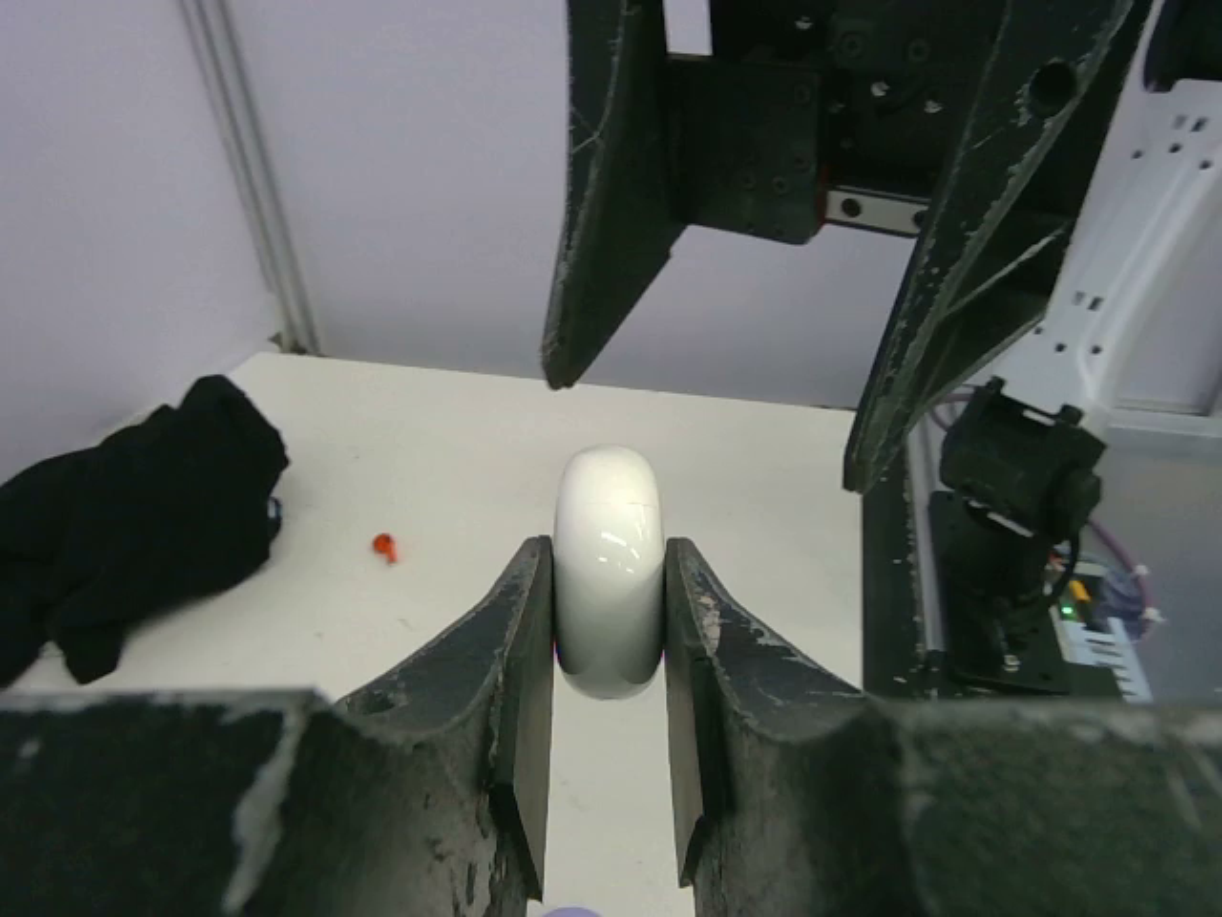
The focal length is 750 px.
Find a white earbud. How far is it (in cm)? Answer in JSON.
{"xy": [608, 545], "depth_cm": 12.6}
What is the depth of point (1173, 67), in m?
0.40
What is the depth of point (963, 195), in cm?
13.7
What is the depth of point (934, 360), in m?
0.16
